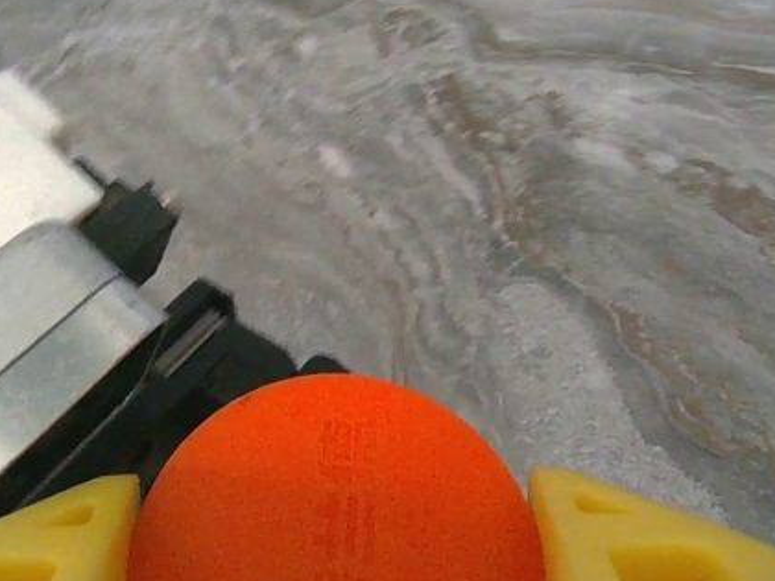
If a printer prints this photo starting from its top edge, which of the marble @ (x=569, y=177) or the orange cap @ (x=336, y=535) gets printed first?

the marble

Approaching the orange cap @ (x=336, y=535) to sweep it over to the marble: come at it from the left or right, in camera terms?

left

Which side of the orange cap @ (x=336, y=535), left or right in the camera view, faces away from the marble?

left

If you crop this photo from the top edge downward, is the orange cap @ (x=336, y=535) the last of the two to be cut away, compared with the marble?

yes

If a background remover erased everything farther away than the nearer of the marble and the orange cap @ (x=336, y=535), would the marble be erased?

yes

